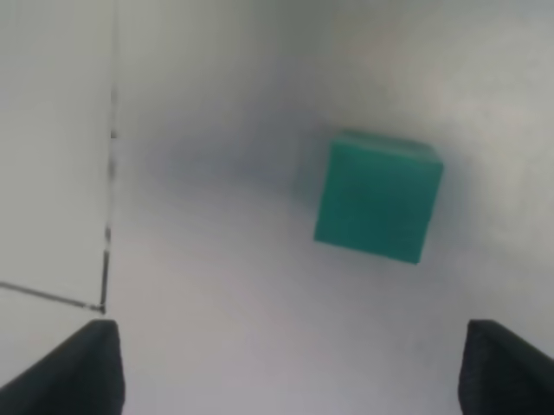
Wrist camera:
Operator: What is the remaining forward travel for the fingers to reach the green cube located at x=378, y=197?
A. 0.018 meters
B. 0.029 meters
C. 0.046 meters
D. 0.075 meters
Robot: D
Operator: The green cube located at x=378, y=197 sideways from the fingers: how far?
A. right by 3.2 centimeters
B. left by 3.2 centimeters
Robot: A
